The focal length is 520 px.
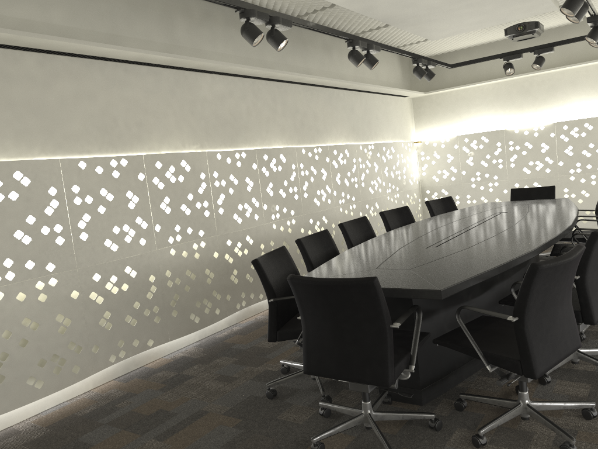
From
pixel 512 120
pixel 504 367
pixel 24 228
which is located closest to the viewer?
pixel 504 367

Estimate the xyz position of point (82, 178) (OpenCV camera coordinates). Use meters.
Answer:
(-1.31, -0.28, 3.13)

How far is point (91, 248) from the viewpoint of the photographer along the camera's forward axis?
3.14 meters

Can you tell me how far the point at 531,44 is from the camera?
645cm

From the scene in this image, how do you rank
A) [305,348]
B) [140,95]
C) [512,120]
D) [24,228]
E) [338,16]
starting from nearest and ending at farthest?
[305,348], [24,228], [140,95], [338,16], [512,120]

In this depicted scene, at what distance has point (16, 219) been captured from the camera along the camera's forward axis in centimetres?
279

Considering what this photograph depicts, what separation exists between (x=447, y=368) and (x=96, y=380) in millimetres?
2106

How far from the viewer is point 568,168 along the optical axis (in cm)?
631

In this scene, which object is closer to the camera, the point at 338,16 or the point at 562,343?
the point at 562,343

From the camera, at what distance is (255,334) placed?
3920 mm

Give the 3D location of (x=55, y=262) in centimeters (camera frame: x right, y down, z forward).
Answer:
(-140, 22, 297)

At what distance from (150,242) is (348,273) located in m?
1.58

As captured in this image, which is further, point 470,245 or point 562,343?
point 470,245

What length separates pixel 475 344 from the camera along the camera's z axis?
2085mm

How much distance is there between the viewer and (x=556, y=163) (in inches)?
250

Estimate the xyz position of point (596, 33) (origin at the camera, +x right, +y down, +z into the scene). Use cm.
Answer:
(223, -143, 388)

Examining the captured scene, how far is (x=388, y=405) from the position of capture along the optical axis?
2532 millimetres

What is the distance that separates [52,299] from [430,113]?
5790 mm

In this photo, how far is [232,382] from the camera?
9.98 ft

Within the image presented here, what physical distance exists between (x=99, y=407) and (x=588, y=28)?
645cm

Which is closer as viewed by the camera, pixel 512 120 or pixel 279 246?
pixel 279 246

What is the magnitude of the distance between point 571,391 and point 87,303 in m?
2.67

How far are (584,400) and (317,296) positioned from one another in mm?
1357
